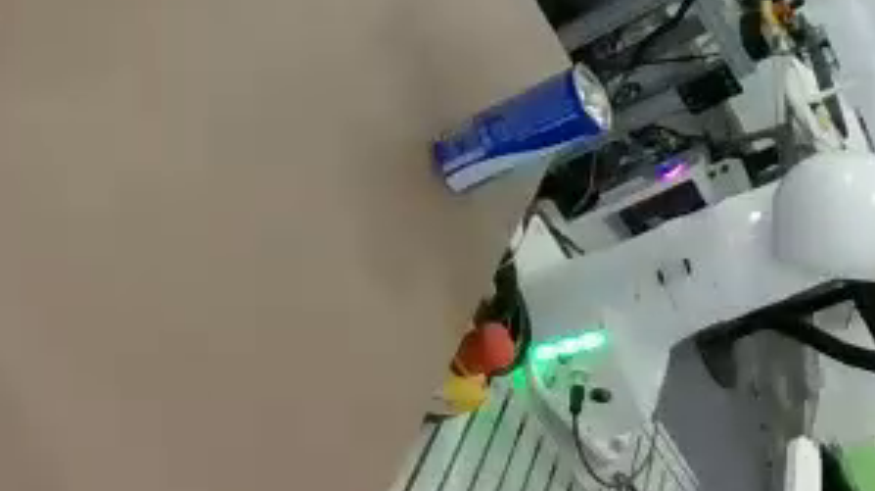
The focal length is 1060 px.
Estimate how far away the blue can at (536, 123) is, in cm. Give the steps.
Physical size: about 13.2 cm
Edge pixels: (439, 167), (603, 94)
Size in the image = sqrt((603 - 439)^2 + (167 - 94)^2) = 180 px
Depth = focal length * physical size / size in the image = 1060 * 13.2 / 180 = 77.7 cm
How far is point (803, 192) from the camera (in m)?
0.89
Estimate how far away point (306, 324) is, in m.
0.59
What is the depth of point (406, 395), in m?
0.65
